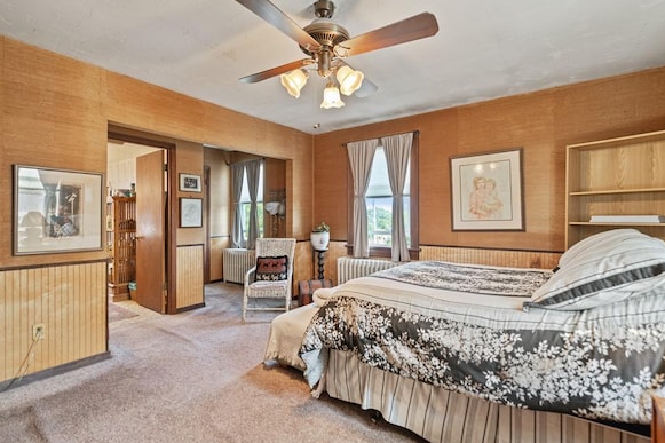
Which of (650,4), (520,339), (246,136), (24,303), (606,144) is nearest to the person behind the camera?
(520,339)

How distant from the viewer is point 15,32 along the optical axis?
7.49 ft

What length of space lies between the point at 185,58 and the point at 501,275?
310 cm

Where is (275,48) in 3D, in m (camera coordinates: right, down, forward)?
(-0.44, -1.31, 2.50)

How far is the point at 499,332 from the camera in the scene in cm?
156

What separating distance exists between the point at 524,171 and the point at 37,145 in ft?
14.3

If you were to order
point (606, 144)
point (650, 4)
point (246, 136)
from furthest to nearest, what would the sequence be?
1. point (246, 136)
2. point (606, 144)
3. point (650, 4)

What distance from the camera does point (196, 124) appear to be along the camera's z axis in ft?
11.7

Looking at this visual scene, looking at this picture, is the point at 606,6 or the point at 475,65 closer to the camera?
the point at 606,6

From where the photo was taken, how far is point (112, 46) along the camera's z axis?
246cm

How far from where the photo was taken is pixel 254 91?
3.35 metres

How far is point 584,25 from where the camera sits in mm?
2225

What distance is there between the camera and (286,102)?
3688mm

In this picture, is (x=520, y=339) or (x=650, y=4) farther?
(x=650, y=4)

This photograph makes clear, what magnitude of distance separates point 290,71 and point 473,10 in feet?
3.94

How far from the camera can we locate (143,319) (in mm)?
3979

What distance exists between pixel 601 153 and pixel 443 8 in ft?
7.12

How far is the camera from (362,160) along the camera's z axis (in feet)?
14.9

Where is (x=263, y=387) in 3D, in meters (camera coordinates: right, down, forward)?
(-0.49, 1.19, 2.38)

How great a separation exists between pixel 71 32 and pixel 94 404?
8.32 feet

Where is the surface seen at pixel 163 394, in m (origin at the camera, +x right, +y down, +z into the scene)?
(-1.18, 1.20, 2.29)

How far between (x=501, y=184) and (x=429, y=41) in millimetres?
1859
